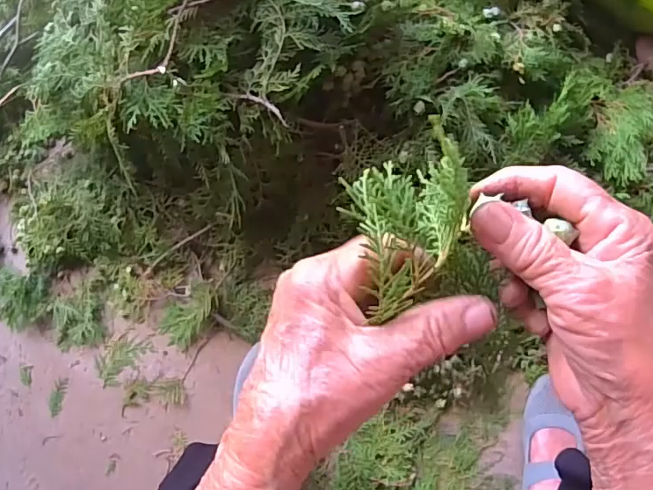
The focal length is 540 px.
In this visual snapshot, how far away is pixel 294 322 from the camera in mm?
217

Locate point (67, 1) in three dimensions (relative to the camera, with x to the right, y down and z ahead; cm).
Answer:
(-31.5, -30.8, 56.1)

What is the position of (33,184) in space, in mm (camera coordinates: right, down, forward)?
(-472, -112, 782)

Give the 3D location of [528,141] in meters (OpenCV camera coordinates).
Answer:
(0.232, -0.126, 0.593)

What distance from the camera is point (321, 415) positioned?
20.3cm

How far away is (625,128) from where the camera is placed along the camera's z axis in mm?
636

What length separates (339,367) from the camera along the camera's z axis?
8.10 inches

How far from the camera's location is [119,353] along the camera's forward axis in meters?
0.737

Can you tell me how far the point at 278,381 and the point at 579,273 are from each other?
127 mm

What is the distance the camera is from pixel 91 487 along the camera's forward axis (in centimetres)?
70.7

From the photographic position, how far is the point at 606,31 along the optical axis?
0.720 metres

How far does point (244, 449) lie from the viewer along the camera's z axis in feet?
0.687

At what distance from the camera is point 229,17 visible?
1.680 ft
